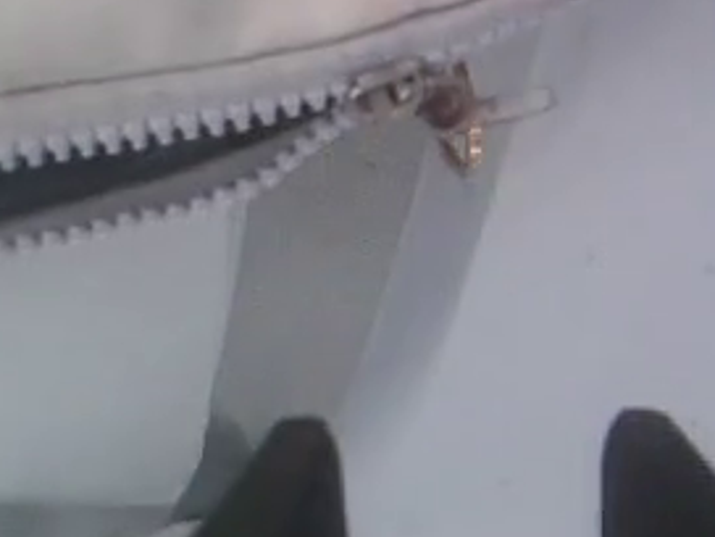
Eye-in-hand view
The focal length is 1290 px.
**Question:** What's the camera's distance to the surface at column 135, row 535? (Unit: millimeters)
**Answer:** approximately 290 mm

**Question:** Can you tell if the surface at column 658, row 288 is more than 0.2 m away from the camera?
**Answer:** yes

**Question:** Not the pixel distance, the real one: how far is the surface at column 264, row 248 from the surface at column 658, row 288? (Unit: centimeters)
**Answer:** approximately 8.3 cm

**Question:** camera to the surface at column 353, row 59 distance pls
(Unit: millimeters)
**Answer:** approximately 168 mm

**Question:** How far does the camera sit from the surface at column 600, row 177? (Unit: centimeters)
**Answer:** approximately 26.3 cm

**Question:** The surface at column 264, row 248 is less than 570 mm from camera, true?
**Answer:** yes

